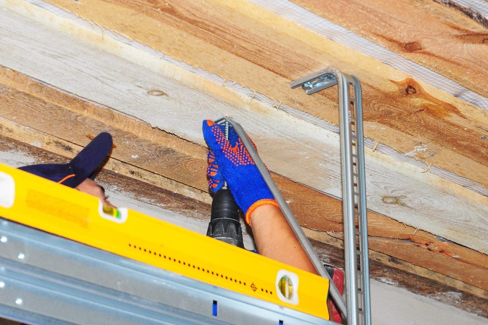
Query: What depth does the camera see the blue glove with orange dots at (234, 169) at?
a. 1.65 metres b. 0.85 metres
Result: a
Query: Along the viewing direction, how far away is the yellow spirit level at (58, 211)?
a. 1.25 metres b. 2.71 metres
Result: a
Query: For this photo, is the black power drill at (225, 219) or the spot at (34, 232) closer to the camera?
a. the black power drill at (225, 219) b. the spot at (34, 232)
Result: b
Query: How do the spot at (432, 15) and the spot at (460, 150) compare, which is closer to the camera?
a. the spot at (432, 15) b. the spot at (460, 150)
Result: a
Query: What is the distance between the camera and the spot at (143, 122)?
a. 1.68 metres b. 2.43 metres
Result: a
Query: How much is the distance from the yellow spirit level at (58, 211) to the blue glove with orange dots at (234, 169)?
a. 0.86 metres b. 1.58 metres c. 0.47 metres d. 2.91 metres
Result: c
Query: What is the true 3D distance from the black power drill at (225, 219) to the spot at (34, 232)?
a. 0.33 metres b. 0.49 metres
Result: b
